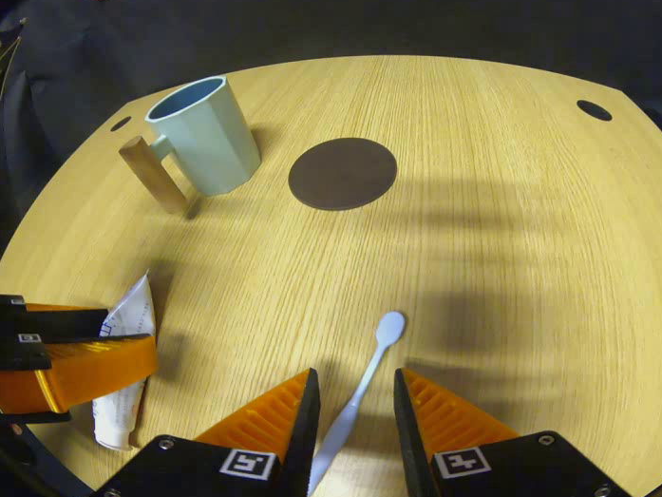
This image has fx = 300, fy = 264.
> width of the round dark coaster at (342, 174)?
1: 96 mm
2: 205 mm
1: 96 mm
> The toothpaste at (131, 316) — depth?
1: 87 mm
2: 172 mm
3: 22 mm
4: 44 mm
2: 172 mm
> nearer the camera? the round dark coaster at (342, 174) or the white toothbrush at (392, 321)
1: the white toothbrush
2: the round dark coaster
1: the white toothbrush
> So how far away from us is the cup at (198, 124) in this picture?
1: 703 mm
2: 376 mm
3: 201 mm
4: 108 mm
3: 201 mm
